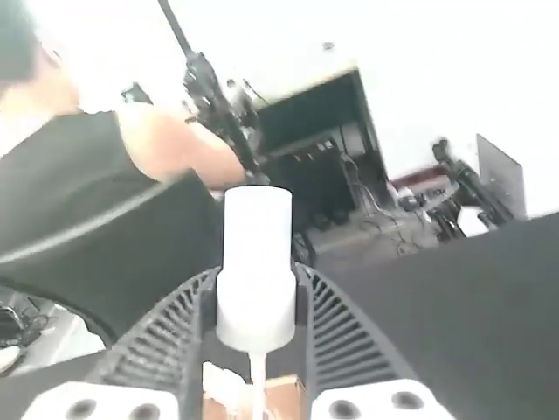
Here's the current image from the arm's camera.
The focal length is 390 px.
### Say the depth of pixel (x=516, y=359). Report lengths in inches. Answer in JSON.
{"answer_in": 14.1}

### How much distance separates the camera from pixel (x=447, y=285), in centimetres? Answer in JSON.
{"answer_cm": 44.7}

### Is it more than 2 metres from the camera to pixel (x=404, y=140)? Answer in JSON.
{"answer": false}

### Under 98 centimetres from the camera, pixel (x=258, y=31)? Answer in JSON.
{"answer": false}

